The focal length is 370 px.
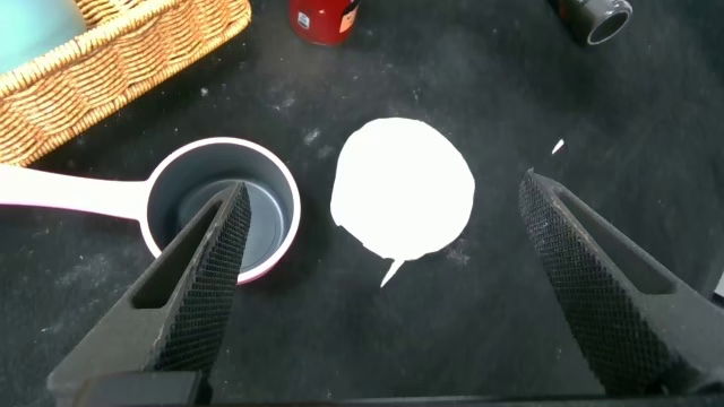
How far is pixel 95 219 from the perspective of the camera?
0.240m

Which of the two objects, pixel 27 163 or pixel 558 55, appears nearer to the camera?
pixel 27 163

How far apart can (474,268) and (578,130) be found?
192 mm

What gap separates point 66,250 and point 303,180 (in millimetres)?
160

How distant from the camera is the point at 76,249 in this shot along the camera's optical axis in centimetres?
23.2

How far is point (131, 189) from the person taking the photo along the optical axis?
0.199 m

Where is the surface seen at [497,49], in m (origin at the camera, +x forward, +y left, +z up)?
(0.370, -0.145, 0.156)

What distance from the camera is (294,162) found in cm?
28.3

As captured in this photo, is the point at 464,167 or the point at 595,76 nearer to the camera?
the point at 464,167

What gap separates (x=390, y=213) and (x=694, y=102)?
1.356 ft

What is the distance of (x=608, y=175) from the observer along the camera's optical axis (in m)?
0.351

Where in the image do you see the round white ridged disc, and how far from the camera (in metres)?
(403, 188), 0.260 metres

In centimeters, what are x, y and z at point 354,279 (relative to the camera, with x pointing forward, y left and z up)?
(26.4, 0.0, -5.6)

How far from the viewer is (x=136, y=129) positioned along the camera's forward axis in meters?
0.263

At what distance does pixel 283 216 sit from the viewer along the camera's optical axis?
258 millimetres

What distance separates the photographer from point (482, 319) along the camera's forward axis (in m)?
0.276

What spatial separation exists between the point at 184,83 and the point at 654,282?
30.3 centimetres

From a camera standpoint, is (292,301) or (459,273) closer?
(292,301)

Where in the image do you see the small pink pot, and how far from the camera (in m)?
[267,217], 0.264 m
